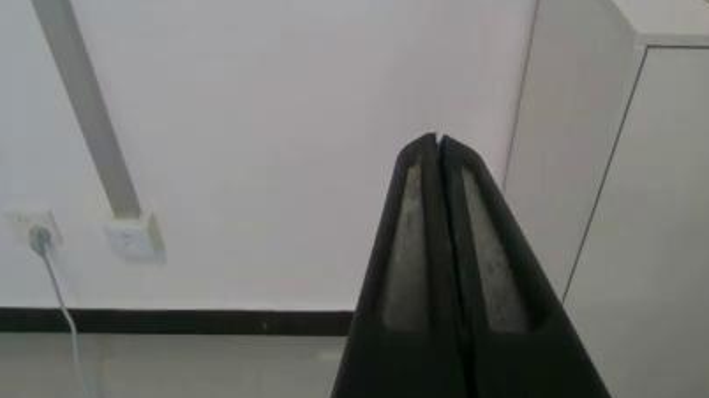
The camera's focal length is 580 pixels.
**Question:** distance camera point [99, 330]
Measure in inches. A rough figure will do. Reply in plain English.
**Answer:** Along the camera's viewing axis, point [99, 330] is 39 inches out.

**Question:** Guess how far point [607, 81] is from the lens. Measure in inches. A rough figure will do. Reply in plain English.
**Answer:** Point [607, 81] has a depth from the camera of 17 inches.

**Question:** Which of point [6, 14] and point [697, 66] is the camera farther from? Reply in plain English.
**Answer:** Of point [6, 14] and point [697, 66], the more distant from the viewpoint is point [6, 14].

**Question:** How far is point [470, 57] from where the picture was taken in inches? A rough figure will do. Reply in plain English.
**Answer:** Relative to the camera, point [470, 57] sits at a depth of 26 inches.

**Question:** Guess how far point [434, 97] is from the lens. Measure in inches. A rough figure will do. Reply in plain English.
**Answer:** Point [434, 97] lies at roughly 28 inches from the camera.

